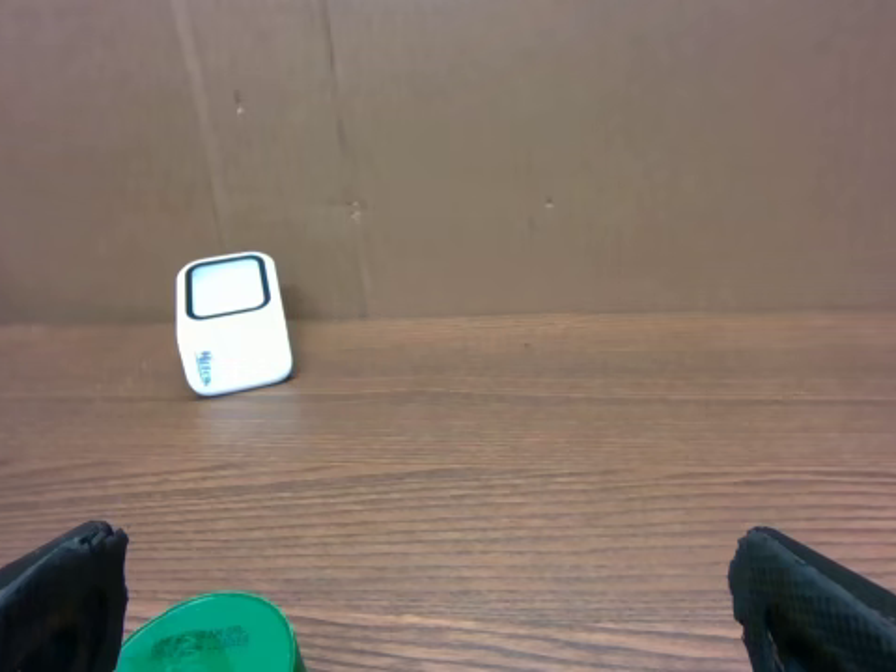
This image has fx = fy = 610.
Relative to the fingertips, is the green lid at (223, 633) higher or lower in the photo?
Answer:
lower
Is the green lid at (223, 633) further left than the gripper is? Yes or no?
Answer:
yes
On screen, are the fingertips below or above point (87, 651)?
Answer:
above
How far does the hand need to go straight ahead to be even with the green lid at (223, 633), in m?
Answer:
0.073 metres
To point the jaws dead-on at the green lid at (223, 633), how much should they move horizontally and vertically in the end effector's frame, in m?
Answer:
0.077 metres left, then 0.109 metres down
